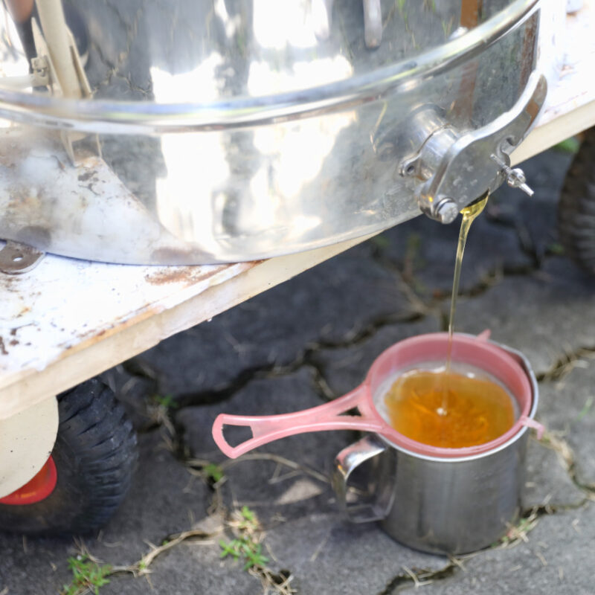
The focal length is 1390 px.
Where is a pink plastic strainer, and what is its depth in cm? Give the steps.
Position in the image: (385, 374)
Edges: (214, 435), (530, 371)
Size in the image = √((530 - 214)² + (435 - 371)²) = 322 px
Physical size ≈ 22.5 cm
Distance from the camera = focal length · physical size / size in the image = 1390 · 22.5 / 322 = 97.1 cm
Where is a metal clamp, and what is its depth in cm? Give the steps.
Position in the image: (468, 155)
Edges: (416, 195), (547, 85)
Size in the image = √((547 - 416)² + (195 - 85)²) = 171 px
Physical size ≈ 10.3 cm
Distance from the camera = focal length · physical size / size in the image = 1390 · 10.3 / 171 = 83.7 cm
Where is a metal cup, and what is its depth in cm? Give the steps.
Position in the image: (437, 489)
Edges: (339, 500), (523, 480)
Size in the image = √((523 - 339)² + (500 - 480)²) = 185 px
Physical size ≈ 12.7 cm
Distance from the camera = focal length · physical size / size in the image = 1390 · 12.7 / 185 = 95.4 cm
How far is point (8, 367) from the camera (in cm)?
79.3
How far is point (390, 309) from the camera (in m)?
1.168
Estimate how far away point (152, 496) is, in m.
1.012
